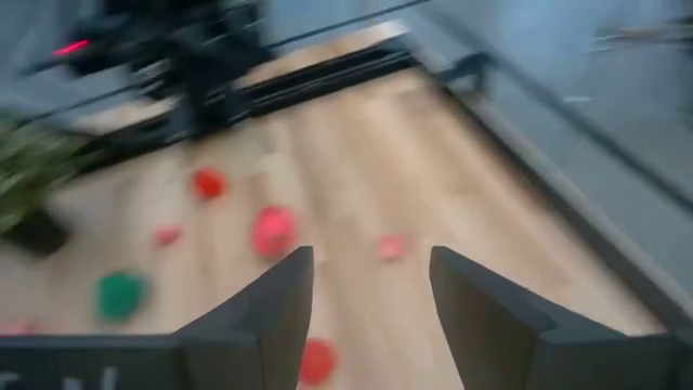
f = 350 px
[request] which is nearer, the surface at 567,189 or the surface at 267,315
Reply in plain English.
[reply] The nearer one is the surface at 267,315.
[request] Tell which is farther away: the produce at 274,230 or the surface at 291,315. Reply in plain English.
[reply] The produce at 274,230 is further.
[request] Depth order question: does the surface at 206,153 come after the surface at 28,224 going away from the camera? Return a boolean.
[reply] true
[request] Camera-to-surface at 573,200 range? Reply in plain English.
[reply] I'd estimate 0.382 metres.
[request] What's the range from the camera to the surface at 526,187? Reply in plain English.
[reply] It's about 0.422 metres away.
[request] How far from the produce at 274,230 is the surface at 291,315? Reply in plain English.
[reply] About 0.315 metres.
